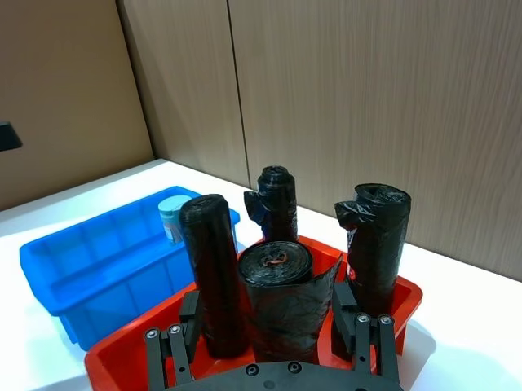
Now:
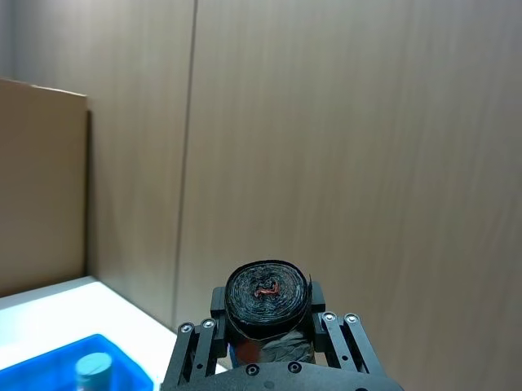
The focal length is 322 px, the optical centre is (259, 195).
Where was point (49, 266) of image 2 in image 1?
[121, 153]
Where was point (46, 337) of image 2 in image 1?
hidden
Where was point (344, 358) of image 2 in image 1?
on the gripper
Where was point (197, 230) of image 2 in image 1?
[257, 63]
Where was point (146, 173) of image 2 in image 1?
[188, 19]
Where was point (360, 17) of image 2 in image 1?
out of view
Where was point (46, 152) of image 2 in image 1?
[82, 28]
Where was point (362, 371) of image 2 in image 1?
on the gripper
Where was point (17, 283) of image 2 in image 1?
[98, 170]
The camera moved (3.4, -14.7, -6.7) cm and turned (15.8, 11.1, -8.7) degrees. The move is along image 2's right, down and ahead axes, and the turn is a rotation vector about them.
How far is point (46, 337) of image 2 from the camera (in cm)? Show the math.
In image 1: hidden, so can't triangulate
Depth ~ 65.5 cm
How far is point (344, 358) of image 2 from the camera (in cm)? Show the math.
In image 1: it moves with the camera, so can't triangulate
Depth ~ 12.1 cm
